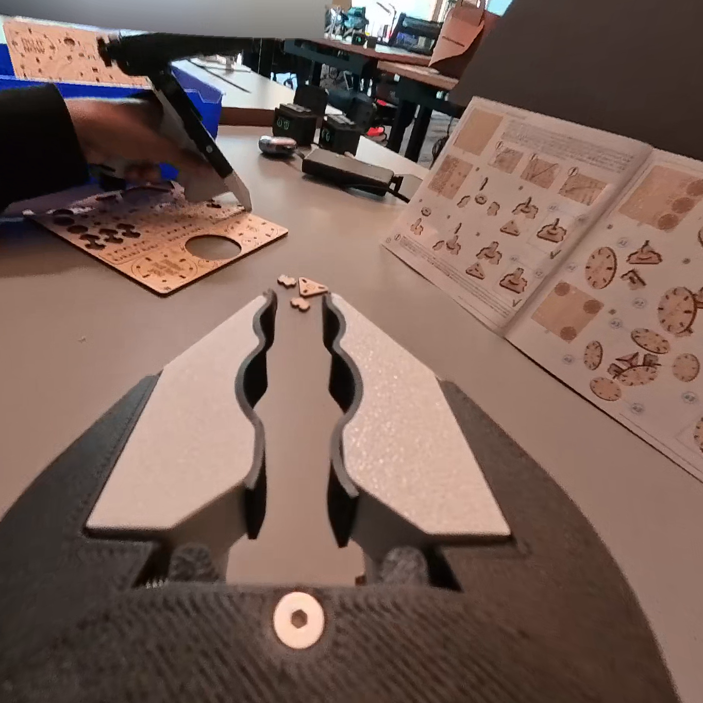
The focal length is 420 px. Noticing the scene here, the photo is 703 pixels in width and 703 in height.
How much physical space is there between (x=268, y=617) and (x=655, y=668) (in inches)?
1.83

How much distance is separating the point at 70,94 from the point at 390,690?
1.655 ft

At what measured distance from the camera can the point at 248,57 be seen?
3269mm

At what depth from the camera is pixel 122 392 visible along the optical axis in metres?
0.233

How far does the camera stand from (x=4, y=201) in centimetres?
29.7

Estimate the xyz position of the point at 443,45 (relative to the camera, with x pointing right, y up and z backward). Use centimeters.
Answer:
(43.3, 149.9, -203.7)

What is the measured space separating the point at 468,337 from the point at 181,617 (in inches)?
13.51

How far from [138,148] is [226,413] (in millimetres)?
364

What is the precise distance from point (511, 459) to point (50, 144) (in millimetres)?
392

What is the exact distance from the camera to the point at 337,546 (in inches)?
7.90

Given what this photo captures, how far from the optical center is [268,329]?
12.3cm

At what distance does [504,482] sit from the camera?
0.076 metres

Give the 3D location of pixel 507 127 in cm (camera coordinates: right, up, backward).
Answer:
(14.0, 20.7, -39.5)

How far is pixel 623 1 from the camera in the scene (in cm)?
35.7

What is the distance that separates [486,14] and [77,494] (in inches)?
98.45

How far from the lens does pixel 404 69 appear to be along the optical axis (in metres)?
2.029

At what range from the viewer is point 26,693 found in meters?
0.041

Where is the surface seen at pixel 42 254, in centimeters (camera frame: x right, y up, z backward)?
(-26.0, 8.1, -31.4)
